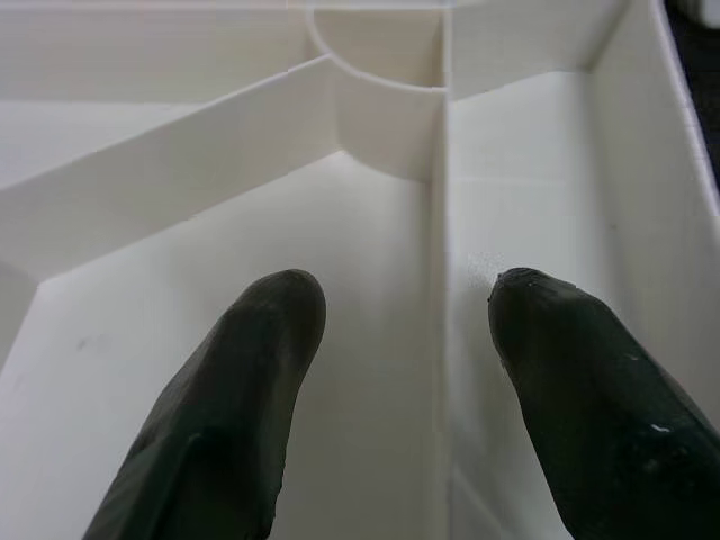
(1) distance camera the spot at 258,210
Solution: 13.8 cm
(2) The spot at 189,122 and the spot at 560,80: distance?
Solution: 11.5 cm
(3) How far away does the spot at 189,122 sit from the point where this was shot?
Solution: 12.2 cm
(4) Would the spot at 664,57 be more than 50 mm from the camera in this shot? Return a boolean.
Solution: true
